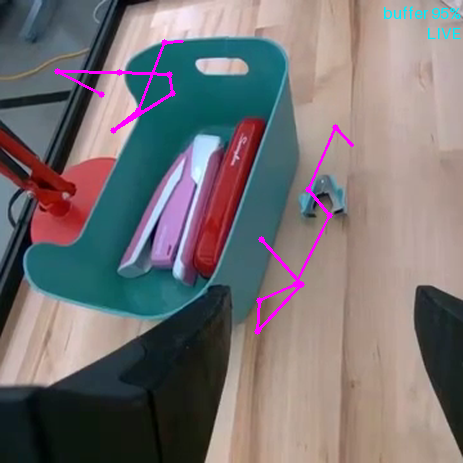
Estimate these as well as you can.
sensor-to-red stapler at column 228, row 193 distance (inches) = 16
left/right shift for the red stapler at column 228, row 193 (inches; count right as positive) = -3
